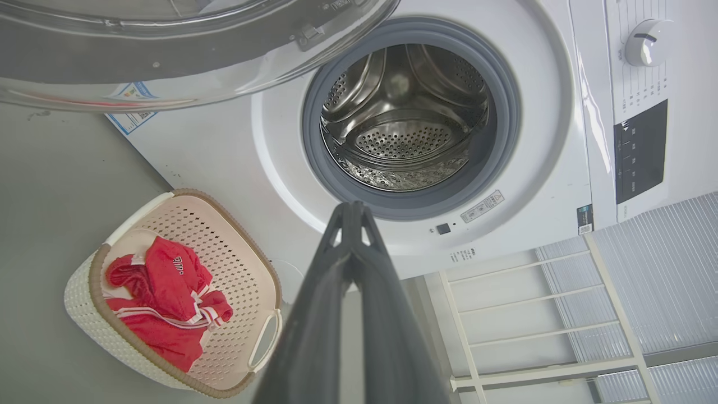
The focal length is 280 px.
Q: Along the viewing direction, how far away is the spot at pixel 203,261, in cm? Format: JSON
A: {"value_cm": 56.2}
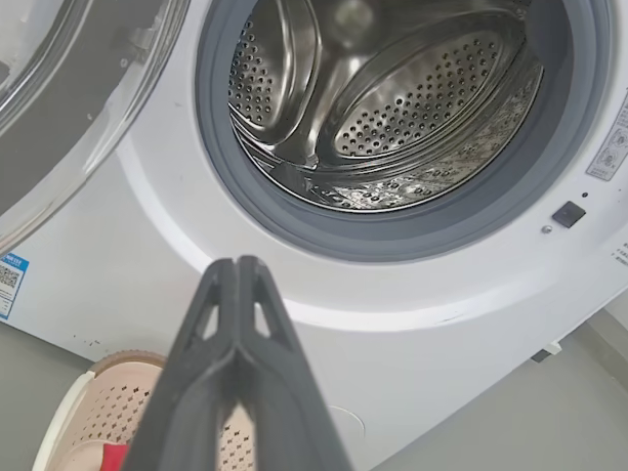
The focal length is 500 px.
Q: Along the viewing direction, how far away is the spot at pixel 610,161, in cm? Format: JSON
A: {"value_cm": 48.3}
